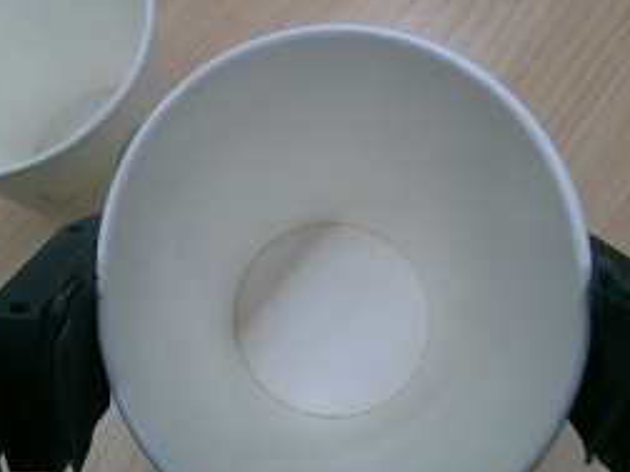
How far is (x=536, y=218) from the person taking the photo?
0.088m

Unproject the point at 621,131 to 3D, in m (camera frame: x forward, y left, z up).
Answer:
(0.196, -0.104, 0.036)

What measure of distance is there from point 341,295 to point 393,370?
0.075ft

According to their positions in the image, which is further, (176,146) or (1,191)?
(1,191)

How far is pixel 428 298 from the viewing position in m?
0.133

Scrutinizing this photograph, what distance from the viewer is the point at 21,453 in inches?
2.77

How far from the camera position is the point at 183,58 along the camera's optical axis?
0.200 meters

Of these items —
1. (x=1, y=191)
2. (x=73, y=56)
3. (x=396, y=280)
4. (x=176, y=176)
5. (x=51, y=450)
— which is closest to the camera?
(x=51, y=450)

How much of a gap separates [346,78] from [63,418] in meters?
0.068

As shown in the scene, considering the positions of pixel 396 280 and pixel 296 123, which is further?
pixel 396 280

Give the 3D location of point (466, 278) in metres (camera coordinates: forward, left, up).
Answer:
(0.110, -0.029, -0.008)

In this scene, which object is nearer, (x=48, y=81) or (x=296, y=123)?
(x=296, y=123)

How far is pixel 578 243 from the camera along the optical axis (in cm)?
8.2

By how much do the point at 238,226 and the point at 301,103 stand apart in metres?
0.038

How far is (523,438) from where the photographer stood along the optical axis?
7.8 centimetres

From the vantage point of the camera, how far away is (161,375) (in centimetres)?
8.6

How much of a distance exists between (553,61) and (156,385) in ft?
0.602

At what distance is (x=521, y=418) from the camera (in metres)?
0.081

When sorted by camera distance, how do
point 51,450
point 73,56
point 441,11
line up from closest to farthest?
point 51,450
point 73,56
point 441,11

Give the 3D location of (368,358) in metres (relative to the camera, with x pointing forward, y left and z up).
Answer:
(0.132, -0.013, -0.029)

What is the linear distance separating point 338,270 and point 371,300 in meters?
0.012

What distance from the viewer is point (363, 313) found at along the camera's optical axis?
0.138 meters

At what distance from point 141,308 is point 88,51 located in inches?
4.62
